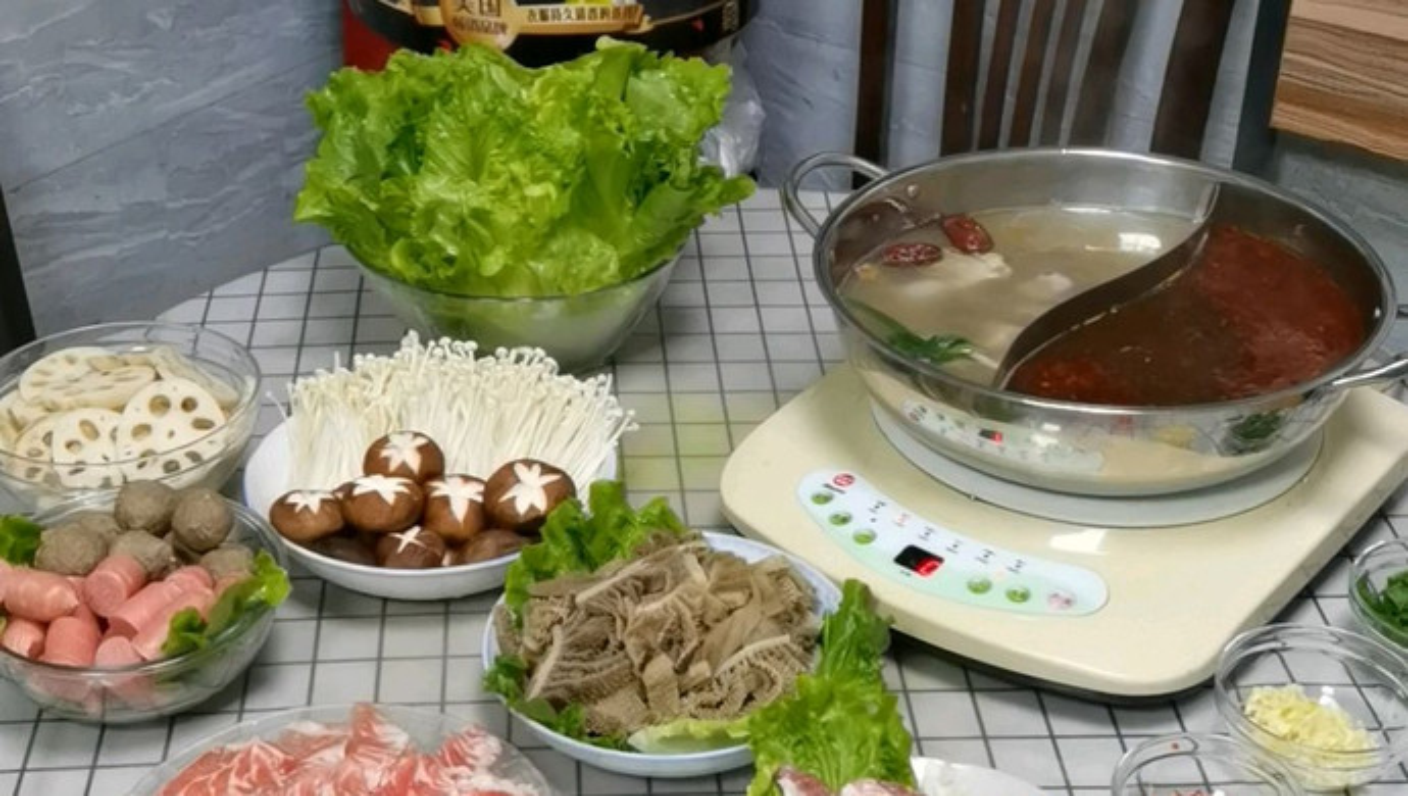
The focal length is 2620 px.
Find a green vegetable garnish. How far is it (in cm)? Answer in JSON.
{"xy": [519, 166], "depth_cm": 154.6}
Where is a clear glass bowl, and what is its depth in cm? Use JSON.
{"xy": [531, 317], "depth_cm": 157.3}
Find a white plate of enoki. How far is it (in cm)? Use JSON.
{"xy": [454, 419], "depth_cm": 151.0}
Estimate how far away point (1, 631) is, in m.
1.320
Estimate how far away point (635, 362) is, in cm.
165.1
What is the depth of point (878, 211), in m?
1.513
